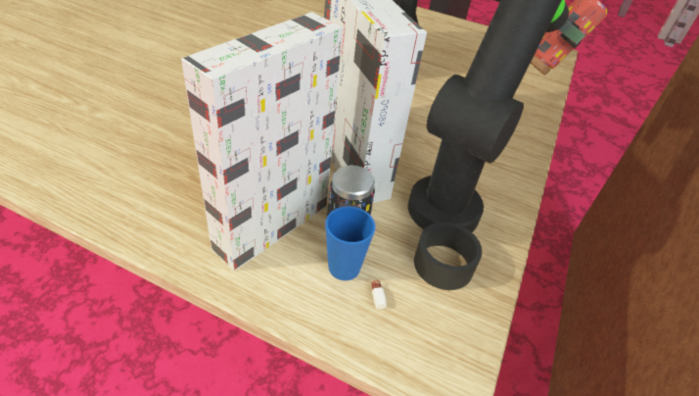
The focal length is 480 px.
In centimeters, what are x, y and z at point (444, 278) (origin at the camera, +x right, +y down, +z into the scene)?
(13.6, 11.5, 68.5)

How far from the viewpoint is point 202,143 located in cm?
55.7

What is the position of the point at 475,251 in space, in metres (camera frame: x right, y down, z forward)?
(0.185, 0.078, 0.708)

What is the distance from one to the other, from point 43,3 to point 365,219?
1119 millimetres

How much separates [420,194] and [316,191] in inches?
6.86

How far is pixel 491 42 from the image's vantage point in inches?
24.44

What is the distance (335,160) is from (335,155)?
10 mm

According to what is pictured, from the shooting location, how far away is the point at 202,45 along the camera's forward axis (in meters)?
1.141

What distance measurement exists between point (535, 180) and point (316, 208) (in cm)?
42.4

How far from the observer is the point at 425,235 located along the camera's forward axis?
710 mm

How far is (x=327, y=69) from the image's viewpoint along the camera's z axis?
1.967 ft

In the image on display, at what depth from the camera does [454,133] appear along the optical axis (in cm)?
65.9

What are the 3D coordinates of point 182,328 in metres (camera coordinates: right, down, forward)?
(-0.452, 0.354, 1.300)

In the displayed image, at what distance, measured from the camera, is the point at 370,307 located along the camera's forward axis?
0.670 metres

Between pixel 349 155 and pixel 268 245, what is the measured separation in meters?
0.199

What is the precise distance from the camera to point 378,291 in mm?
673

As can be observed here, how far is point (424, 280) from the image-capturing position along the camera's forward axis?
2.332ft

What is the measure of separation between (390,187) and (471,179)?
0.469 ft
